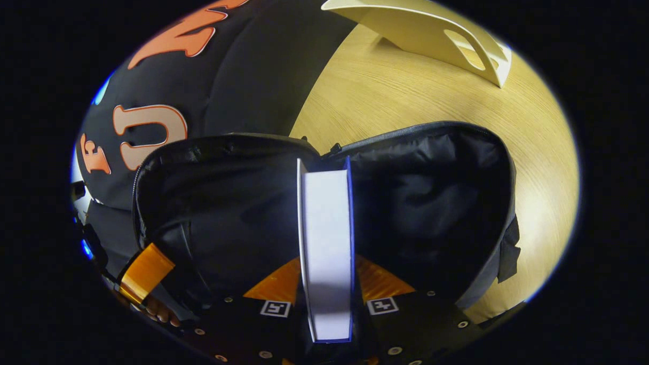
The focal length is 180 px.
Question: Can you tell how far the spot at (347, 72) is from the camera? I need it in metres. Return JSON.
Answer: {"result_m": 0.353}

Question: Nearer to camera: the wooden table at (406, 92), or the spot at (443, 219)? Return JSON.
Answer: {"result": "spot at (443, 219)"}

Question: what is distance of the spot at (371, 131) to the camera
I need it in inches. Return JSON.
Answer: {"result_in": 11.7}

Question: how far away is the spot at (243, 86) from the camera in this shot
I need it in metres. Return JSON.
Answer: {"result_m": 0.386}

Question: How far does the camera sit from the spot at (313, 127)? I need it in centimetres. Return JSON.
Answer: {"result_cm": 48.7}

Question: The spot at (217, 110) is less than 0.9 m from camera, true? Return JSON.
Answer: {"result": true}

